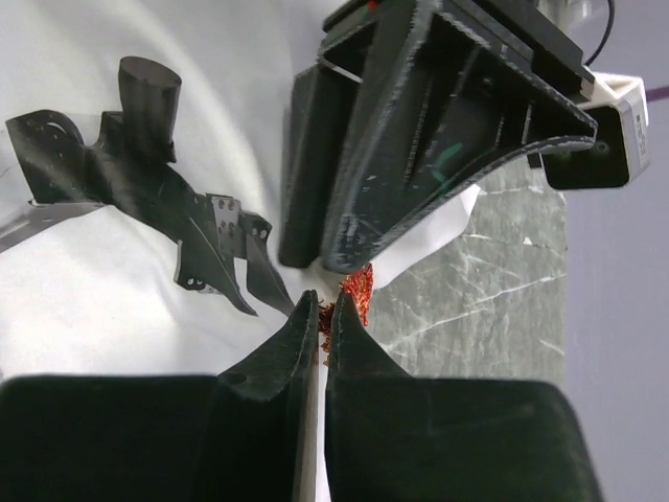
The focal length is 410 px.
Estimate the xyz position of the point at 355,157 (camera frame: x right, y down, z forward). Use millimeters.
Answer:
(4, -27, 123)

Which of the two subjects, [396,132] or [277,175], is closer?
[396,132]

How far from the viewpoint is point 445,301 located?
345 millimetres

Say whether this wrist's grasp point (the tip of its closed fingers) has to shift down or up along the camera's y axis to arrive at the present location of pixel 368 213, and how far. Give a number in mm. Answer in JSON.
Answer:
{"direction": "up", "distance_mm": 29}

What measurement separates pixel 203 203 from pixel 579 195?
0.448 metres

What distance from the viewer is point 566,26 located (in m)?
0.472

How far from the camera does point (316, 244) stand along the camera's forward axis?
0.526 ft

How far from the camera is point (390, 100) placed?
11.7cm

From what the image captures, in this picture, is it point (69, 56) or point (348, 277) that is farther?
point (69, 56)

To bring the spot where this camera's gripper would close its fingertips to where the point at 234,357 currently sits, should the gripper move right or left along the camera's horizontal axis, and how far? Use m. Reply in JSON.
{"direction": "left", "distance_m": 0.054}

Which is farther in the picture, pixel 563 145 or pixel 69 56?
pixel 69 56

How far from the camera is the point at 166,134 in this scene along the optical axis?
8.09 inches

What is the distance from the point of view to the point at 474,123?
0.480 ft

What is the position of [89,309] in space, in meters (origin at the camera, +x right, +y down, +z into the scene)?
(-0.114, 0.027, 0.184)

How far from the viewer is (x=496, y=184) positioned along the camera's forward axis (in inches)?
15.56

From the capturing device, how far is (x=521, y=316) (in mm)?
420

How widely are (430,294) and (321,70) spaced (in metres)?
0.217

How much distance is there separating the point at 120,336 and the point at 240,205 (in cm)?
8.9

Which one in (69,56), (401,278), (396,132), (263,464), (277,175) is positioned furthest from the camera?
(401,278)

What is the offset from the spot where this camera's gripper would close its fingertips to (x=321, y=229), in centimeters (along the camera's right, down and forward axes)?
(-0.3, -2.6, 1.2)

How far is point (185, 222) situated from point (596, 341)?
0.460 metres

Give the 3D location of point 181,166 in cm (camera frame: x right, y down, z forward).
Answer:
(-8.3, -4.2, 21.0)

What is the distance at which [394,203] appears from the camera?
13.2 cm

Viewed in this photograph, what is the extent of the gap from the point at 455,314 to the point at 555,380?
20.7 cm

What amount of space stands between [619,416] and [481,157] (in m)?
0.436

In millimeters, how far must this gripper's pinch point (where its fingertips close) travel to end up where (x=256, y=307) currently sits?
98

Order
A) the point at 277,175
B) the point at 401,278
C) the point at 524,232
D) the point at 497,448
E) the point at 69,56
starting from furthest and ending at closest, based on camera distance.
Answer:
the point at 524,232
the point at 401,278
the point at 277,175
the point at 69,56
the point at 497,448
